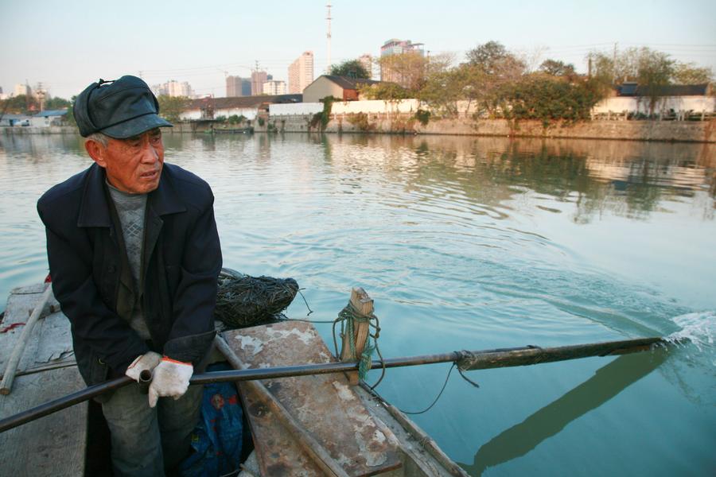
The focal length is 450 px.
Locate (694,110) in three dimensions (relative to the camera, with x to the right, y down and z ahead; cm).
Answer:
(2707, -1035, 3650)

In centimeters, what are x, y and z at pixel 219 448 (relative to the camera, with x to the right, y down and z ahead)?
(-88, 134, 289)

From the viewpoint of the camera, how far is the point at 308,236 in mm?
9078

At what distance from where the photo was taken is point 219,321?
3912 mm

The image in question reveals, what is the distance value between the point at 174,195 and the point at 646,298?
639 cm

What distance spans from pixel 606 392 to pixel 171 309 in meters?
4.09

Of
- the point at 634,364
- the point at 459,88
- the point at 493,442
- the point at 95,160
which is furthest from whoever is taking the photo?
the point at 459,88

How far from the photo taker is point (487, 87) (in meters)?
45.5

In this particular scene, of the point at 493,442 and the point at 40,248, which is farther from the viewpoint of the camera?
the point at 40,248

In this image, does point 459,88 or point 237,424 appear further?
point 459,88

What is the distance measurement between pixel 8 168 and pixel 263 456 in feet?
71.3

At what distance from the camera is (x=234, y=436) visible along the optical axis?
2.92m

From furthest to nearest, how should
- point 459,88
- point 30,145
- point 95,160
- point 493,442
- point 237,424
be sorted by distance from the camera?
point 459,88 > point 30,145 > point 493,442 > point 237,424 > point 95,160

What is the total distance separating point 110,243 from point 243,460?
1680 mm

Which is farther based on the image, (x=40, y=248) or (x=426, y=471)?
(x=40, y=248)

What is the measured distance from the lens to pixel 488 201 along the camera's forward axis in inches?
491

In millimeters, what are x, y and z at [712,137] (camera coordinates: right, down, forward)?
(26291, -7524, 33625)

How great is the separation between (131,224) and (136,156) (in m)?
0.36

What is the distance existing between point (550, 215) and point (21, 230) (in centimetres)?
1151

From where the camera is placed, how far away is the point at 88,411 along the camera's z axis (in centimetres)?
262

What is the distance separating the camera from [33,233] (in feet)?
29.4

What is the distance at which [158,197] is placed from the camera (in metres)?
2.24

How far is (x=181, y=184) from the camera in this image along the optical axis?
2352mm
